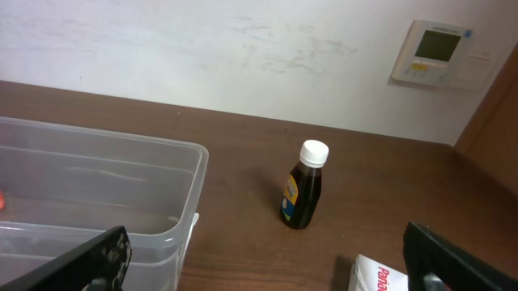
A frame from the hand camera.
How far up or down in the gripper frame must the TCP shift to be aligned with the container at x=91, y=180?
The up/down offset of the container at x=91, y=180 from the tool axis, in the gripper's frame, is 9 cm down.
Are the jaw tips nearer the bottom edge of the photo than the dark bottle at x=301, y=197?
Yes.
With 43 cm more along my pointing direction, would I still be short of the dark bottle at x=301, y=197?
no
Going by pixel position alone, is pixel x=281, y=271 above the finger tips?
No.
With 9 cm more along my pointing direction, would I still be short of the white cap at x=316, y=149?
yes
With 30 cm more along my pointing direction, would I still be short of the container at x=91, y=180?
no
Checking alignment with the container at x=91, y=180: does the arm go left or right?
The answer is left.
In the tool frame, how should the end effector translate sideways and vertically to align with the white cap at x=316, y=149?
The alignment correction needed for the white cap at x=316, y=149 in the gripper's frame is 7 cm to the right and 6 cm down.
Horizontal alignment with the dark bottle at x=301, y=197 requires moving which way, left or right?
Right, that's it.
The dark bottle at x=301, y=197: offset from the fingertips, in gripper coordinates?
It's 5 cm to the right, 12 cm down and 19 cm forward.
